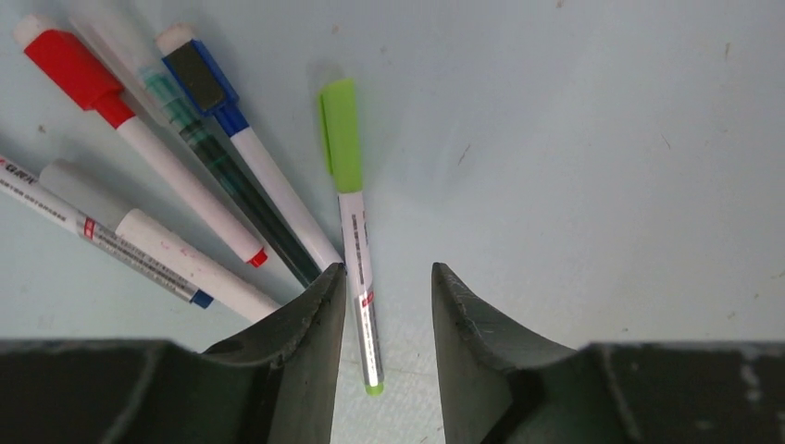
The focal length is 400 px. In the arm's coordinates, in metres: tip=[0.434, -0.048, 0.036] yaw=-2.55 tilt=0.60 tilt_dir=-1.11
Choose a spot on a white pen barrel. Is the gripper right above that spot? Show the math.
White pen barrel: pixel (298, 217)
Spot straight below the gripper: (383, 245)
Offset right in the picture ≈ -0.035 m
Offset up in the picture ≈ 0.015 m
Picture right, in the arm's axes = (cos(yaw), sin(yaw)) = (cos(-2.55), sin(-2.55)) = (-0.830, -0.558)
Picture up, in the arm's axes = (-sin(yaw), cos(yaw)) = (0.558, -0.830)
Move = offset right * picture right + offset up * picture up = -0.035 * (-0.830, -0.558) + 0.015 * (0.558, -0.830) = (0.037, 0.007) m
New position = tip + move = (0.434, -0.048) + (0.037, 0.007) = (0.471, -0.041) m
Length of the move = sqrt(0.037^2 + 0.007^2) = 0.038 m
Lined up (within 0.02 m)? 0.038 >= 0.02, so no
